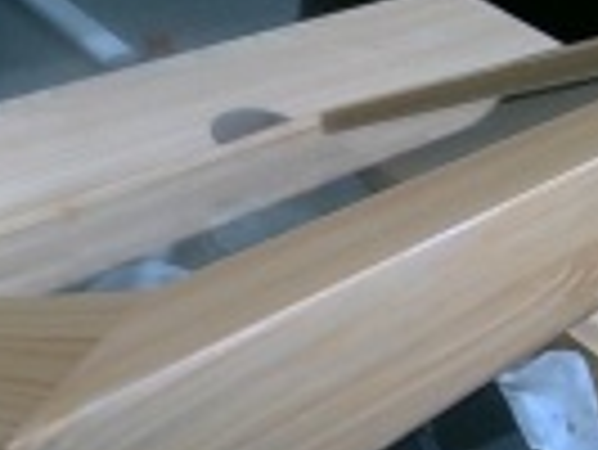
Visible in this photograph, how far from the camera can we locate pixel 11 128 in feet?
1.531

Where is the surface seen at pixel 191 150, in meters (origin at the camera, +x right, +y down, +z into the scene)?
(-0.052, -0.035, 0.478)

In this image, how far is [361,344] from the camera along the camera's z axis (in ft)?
0.238

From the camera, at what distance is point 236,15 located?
2.154 metres

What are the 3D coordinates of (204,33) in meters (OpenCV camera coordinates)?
(-0.195, -0.388, 2.066)

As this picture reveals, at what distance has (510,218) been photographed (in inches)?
3.24

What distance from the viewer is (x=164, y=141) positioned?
0.479m

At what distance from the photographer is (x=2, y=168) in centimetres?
43.9

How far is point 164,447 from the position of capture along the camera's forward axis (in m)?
0.062

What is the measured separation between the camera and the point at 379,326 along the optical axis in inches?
2.90

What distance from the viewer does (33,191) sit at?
43.1 cm

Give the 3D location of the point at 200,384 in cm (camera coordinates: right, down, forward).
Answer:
(-0.7, 1.1, 6.3)
